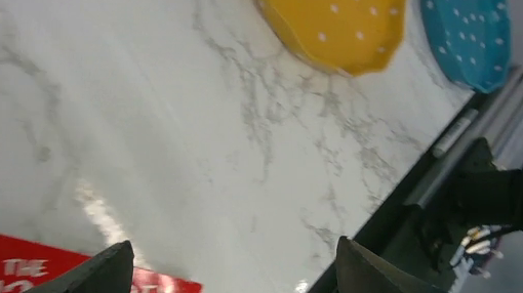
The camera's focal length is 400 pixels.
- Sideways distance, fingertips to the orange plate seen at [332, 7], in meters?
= right by 0.087
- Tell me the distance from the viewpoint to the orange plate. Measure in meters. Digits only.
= 0.356
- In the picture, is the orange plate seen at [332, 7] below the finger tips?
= No
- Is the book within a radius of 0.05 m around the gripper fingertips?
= No
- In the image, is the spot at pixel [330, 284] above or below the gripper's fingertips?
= Below
